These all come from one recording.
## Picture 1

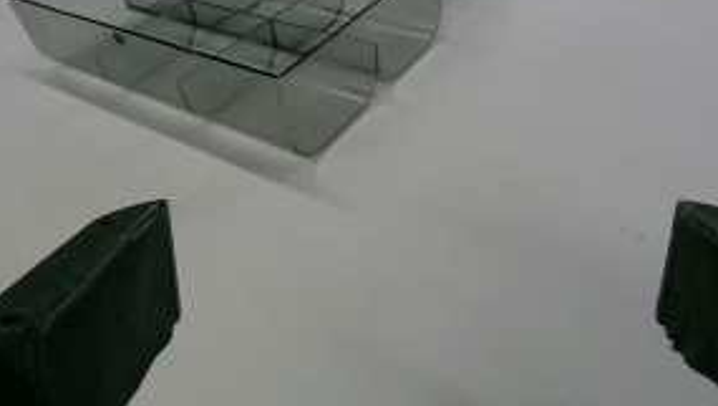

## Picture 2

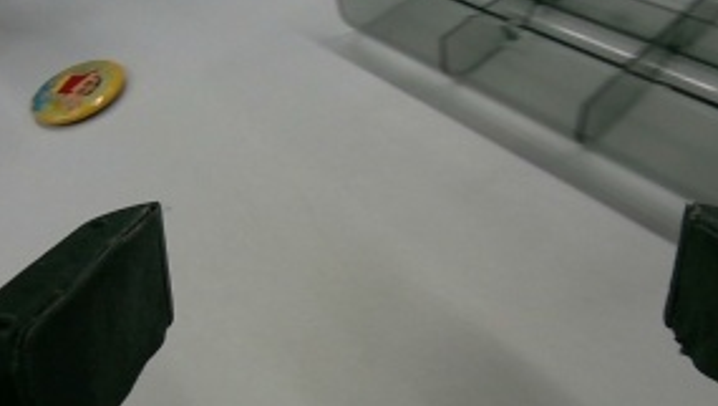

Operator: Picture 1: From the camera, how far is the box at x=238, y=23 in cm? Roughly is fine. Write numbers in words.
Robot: twenty-nine centimetres
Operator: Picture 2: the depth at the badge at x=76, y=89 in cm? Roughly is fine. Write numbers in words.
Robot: twenty-five centimetres
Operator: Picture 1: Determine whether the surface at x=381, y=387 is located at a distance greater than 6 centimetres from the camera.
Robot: yes
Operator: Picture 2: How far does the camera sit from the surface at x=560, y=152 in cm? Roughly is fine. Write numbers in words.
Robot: nineteen centimetres
